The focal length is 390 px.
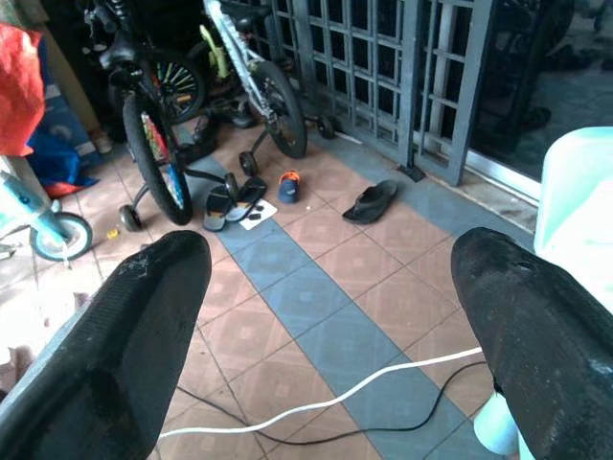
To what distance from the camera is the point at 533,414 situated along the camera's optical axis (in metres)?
0.071

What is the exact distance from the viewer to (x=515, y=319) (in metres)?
0.074

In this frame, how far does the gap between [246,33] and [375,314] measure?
3.522 feet

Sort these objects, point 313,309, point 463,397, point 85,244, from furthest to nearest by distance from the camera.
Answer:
point 85,244 > point 313,309 > point 463,397

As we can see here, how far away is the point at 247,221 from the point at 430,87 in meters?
0.706

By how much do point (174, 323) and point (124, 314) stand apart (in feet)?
0.050

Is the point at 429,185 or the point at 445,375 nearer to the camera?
the point at 445,375

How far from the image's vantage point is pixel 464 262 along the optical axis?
94 millimetres

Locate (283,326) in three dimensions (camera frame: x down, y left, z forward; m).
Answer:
(0.243, 0.069, 1.006)

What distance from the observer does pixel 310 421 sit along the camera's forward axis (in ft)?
2.776

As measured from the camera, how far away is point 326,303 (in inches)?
40.98

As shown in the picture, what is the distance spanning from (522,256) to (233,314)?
3.366ft

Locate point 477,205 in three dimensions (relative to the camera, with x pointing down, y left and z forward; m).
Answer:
(-0.083, -0.527, 1.233)

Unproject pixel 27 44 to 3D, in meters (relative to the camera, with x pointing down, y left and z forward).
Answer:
(-0.636, 0.962, 1.313)

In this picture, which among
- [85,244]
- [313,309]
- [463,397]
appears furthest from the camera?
[85,244]

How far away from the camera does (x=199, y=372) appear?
94.5 cm

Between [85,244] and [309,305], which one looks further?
[85,244]

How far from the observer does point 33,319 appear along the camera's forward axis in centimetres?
111.8

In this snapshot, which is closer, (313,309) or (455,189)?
(313,309)

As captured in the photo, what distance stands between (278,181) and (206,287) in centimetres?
132.9

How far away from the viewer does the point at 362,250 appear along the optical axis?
115.3 centimetres

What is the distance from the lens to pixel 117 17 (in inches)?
49.72

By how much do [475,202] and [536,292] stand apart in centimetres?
125.6
